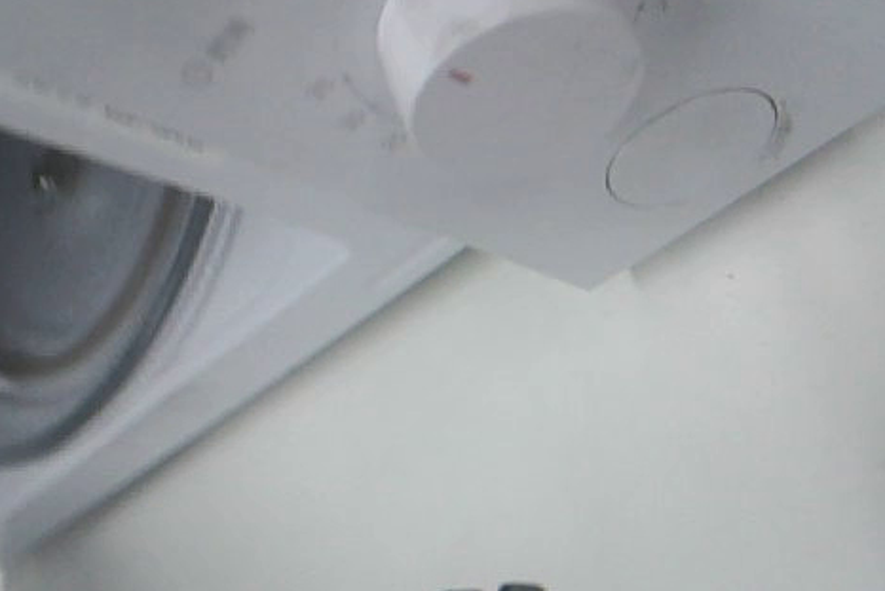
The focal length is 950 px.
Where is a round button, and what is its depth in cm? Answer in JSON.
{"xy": [696, 151], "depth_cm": 19.0}
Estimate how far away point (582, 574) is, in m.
0.24
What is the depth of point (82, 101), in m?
0.14
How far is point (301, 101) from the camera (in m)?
0.15
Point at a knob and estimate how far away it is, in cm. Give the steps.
Location: (515, 56)
Edge pixels: (392, 87), (637, 87)
Apparent span = 637 - 392 = 245 px
True span ≈ 3.7 cm
Distance from the camera = focal length * true span / apparent span = 950 * 3.7 / 245 = 14.3 cm
